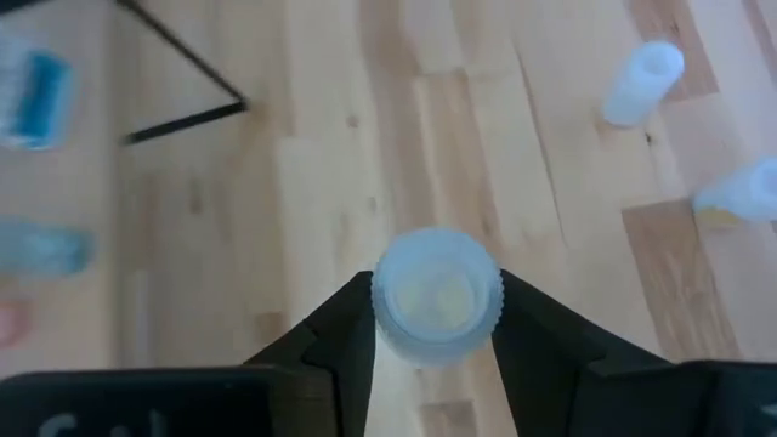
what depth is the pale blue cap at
3 in
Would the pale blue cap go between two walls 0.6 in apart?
nope
